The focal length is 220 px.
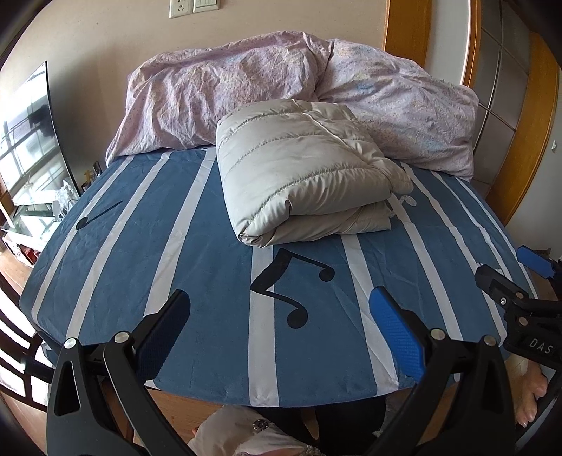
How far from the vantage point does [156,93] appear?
0.435 meters

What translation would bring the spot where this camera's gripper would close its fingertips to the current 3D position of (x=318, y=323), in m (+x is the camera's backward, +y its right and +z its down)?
(-0.096, 0.043, 0.073)

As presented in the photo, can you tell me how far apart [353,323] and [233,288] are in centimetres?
15.0

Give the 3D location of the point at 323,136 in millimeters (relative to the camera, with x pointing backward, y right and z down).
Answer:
(-308, 67, -141)

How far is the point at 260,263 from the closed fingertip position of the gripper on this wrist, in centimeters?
15.4

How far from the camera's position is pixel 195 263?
0.273 m

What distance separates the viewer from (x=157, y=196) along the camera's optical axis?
372mm

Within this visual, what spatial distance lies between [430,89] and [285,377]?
2.456ft

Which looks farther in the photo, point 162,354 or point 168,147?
point 168,147

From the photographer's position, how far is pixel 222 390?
0.543 feet

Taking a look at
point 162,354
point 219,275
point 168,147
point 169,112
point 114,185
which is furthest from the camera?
point 168,147

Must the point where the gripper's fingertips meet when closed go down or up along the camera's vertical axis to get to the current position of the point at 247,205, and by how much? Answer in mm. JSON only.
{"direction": "up", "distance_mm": 62}

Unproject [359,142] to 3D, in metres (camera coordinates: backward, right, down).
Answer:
(-0.317, 0.130, -0.140)

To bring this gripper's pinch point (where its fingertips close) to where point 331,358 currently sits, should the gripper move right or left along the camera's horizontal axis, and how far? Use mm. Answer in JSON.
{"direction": "right", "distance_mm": 54}

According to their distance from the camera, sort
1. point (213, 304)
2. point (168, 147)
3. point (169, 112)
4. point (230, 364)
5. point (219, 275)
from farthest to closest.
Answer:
1. point (168, 147)
2. point (169, 112)
3. point (219, 275)
4. point (213, 304)
5. point (230, 364)

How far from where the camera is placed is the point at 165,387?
15.6 cm

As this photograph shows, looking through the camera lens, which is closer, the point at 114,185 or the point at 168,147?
the point at 114,185

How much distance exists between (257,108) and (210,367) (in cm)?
40.6

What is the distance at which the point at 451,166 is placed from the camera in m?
0.524

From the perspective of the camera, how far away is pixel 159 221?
1.064 ft

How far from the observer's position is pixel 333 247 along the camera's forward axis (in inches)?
12.14

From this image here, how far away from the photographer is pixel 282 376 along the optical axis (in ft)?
0.597

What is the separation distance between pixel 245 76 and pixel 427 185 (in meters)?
0.544

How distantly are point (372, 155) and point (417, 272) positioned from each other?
196mm

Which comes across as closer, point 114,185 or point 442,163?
point 114,185

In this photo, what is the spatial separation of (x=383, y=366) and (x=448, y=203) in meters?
0.442

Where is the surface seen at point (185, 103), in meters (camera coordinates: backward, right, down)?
(-0.446, -0.240, -0.316)
